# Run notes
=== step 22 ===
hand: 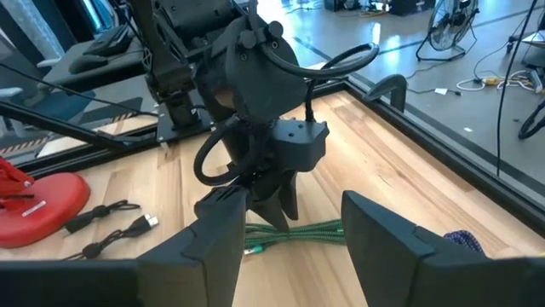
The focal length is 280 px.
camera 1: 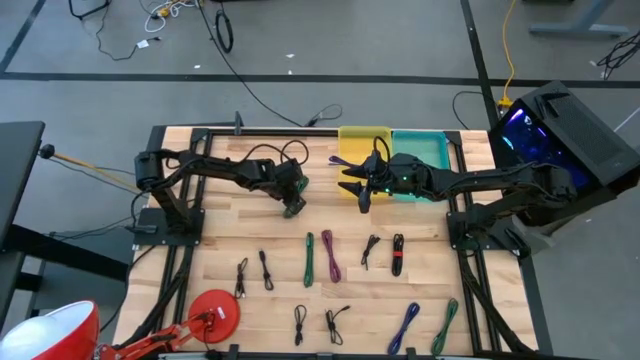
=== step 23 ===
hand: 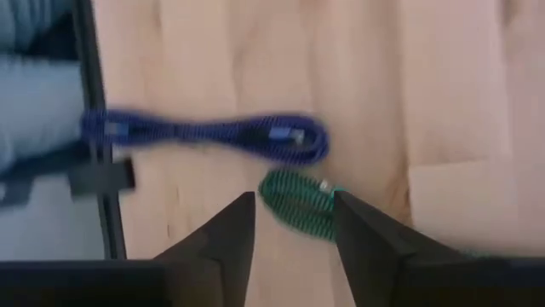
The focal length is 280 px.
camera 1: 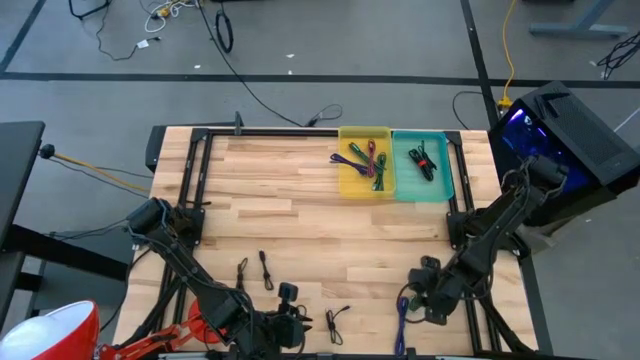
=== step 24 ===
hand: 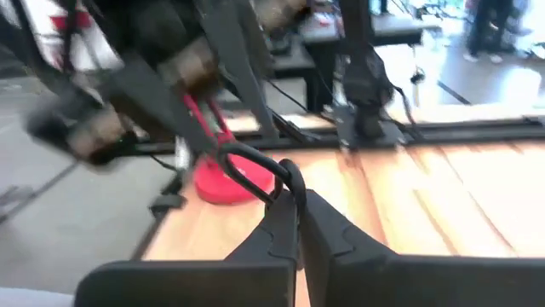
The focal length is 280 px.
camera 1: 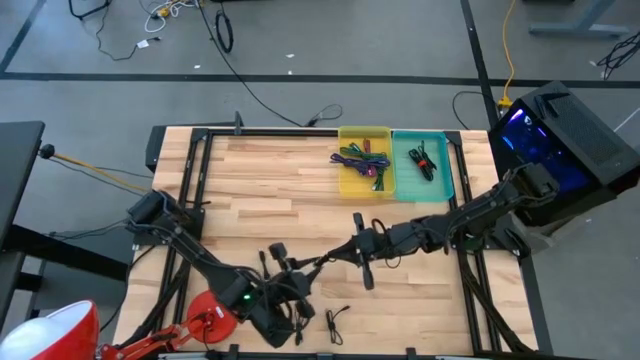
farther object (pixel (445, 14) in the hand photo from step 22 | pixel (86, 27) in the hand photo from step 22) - Pixel (86, 27) in the hand photo from step 22.
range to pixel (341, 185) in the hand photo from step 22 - 40.8 cm.
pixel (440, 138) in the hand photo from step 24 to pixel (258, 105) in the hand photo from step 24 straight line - 54.0 cm.
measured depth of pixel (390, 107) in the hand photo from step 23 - 14.2 cm.
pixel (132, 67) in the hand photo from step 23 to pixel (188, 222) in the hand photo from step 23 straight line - 11.2 cm.
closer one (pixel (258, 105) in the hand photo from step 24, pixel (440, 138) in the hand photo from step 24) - Pixel (258, 105) in the hand photo from step 24.
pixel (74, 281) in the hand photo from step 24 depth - 136.0 cm.
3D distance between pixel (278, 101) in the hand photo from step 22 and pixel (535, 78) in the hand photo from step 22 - 258.0 cm.
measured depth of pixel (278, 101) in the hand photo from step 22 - 21.4 cm.
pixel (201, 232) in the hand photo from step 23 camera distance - 7.0 cm.
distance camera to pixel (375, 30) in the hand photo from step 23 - 14.2 cm.
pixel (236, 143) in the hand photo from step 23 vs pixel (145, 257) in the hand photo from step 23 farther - Pixel (145, 257) in the hand photo from step 23.
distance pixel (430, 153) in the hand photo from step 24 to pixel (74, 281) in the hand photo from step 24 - 165.1 cm.
